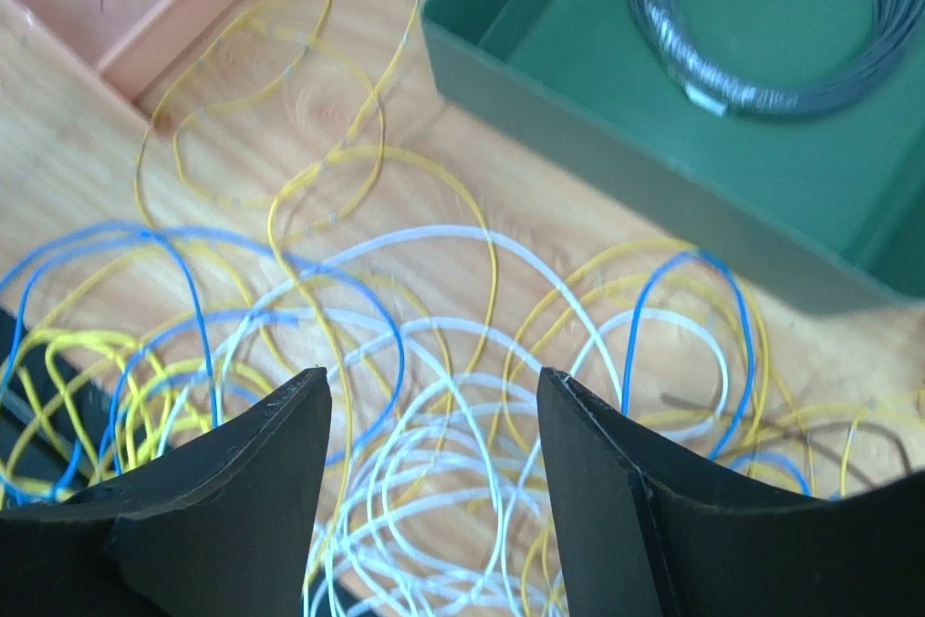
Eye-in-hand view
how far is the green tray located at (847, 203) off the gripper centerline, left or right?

I'd say 17.3 centimeters right.

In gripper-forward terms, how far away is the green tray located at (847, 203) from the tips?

Around 11.0 centimeters forward.

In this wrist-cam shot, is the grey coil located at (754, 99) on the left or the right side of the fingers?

The grey coil located at (754, 99)? right.

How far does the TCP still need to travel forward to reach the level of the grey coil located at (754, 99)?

14.2 centimeters from the fingertips.

